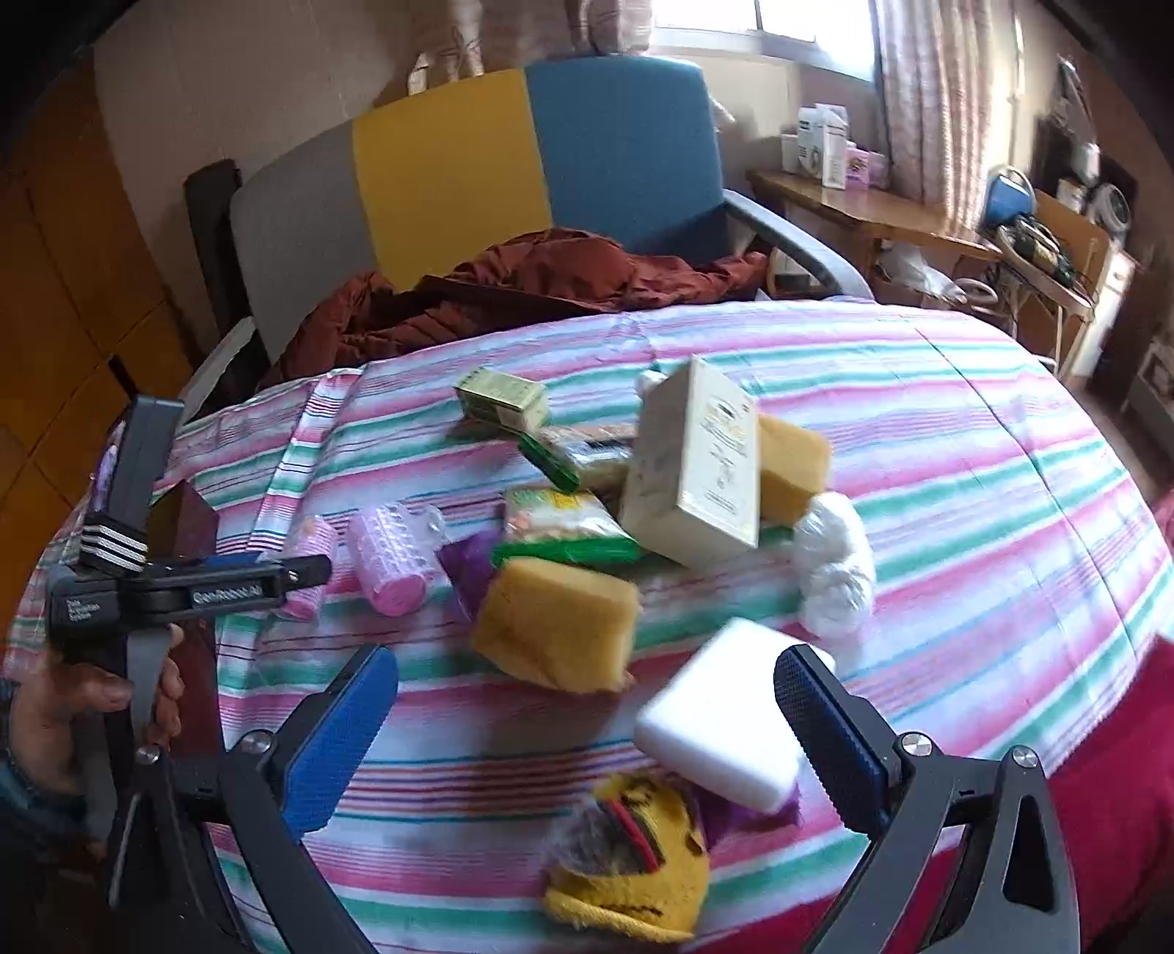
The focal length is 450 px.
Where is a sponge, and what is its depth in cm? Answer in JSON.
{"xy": [552, 624], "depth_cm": 15.4}
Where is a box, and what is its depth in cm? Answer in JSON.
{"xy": [690, 492], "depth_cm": 19.5}
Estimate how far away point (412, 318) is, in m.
0.498
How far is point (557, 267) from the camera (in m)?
0.499
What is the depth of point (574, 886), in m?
0.119
